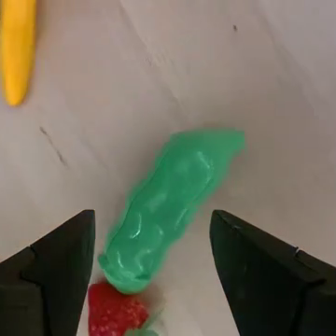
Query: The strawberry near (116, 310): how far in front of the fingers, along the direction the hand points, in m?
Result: 0.012 metres.
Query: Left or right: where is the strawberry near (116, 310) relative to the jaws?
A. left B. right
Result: A. left
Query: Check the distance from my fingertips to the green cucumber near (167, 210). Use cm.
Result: 1.1 centimetres.
